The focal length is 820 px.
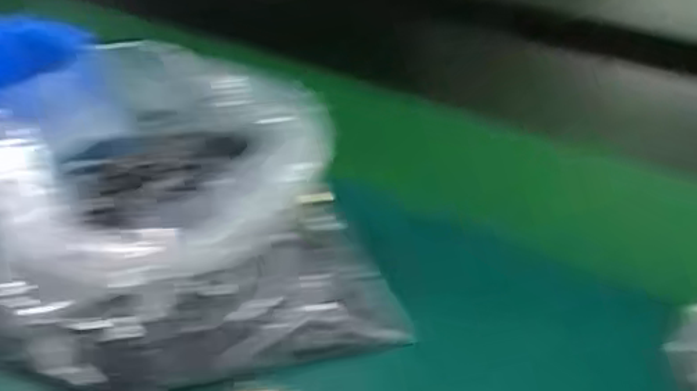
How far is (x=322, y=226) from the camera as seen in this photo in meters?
0.483

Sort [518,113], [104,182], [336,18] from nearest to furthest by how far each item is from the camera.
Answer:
[104,182] → [518,113] → [336,18]

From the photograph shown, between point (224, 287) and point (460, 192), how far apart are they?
0.212 metres

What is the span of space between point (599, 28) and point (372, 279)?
390mm

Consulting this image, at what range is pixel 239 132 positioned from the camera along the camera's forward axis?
0.482 meters

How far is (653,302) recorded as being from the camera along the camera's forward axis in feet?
1.552

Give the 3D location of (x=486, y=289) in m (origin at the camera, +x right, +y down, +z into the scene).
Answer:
(0.085, 0.058, 0.500)

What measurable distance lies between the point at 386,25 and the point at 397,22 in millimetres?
14

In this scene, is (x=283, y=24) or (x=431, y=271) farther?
(x=283, y=24)

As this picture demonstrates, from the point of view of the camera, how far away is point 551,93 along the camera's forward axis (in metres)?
0.702

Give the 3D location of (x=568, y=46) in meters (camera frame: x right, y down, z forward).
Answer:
(0.194, -0.131, 0.721)

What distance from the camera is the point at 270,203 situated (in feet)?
1.435

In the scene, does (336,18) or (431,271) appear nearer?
(431,271)

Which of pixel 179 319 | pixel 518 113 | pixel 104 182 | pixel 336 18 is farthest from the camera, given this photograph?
pixel 336 18

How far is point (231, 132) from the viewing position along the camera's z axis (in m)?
0.488

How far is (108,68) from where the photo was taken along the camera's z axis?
1.659ft

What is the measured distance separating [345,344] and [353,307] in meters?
0.021

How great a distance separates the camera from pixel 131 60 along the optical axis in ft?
1.642

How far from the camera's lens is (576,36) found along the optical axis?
2.357 ft

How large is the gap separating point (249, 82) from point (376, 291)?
0.142m

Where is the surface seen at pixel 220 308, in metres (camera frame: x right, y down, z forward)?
(-0.068, 0.060, 0.436)
